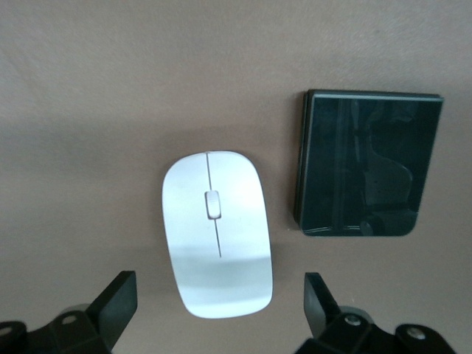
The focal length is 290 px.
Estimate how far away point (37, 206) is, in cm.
17.2
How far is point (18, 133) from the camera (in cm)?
15.9
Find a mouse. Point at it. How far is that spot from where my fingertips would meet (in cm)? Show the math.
Where the fingertips would meet: at (220, 288), depth ≈ 16.4 cm
Mouse: at (214, 206), depth ≈ 15.4 cm
Forward = object depth − fingertip depth = 15.4 − 16.4 = -1.0 cm
Right of the fingertips ≈ -0.3 cm
Down from the fingertips ≈ -4.8 cm
Distance = √(forward² + right² + down²) = √((-1.0)² + (-0.3)² + (-4.8)²) = 4.9 cm
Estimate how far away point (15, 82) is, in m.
0.152
